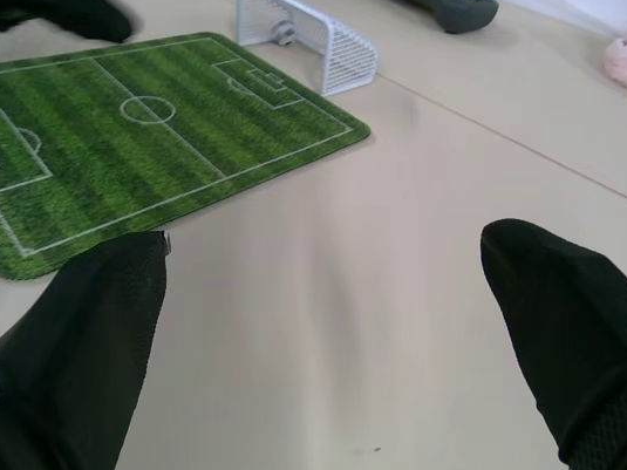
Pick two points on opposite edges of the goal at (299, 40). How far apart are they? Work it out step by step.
Real size ≈ 12.5 cm
Endpoints: (236, 6), (372, 80)
Size in pixels = √((372 − 236)² + (80 − 6)²) = 155 px
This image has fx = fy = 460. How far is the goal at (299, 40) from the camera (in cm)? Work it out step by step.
Distance = focal length × real size ÷ size in pixels = 460 × 12.5 ÷ 155 = 37.1 cm
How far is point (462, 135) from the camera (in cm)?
33.6
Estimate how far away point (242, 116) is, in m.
0.303
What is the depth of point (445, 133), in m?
0.334
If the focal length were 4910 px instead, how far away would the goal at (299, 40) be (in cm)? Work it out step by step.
Distance = focal length × real size ÷ size in pixels = 4910 × 12.5 ÷ 155 = 396.0 cm
